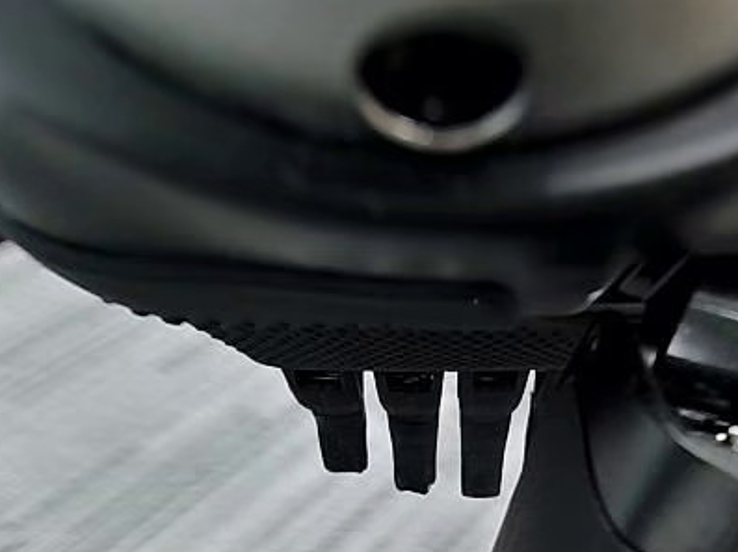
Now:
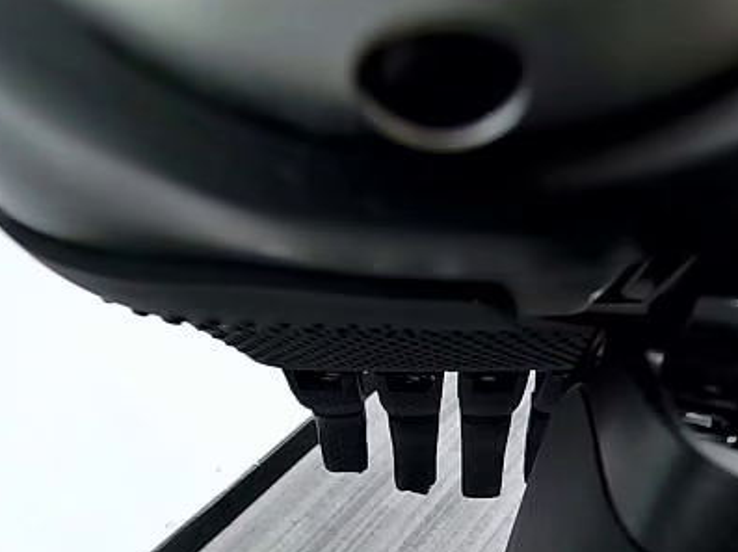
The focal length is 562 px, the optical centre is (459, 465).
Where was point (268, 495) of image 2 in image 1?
hidden
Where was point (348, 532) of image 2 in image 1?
[168, 333]
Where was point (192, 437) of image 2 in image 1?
out of view
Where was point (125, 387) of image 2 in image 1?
out of view
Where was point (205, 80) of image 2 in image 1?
on the gripper
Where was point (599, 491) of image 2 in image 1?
on the gripper
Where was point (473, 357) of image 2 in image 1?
on the gripper
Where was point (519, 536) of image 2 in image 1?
on the gripper
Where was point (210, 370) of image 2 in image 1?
hidden
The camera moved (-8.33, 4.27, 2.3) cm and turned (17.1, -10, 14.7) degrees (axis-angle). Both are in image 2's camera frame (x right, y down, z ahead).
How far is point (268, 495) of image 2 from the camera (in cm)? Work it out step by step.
In image 1: hidden, so can't triangulate
Estimated depth ≈ 72.7 cm
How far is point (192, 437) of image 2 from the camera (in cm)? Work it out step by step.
In image 1: out of view, so can't triangulate
Estimated depth ≈ 65.2 cm
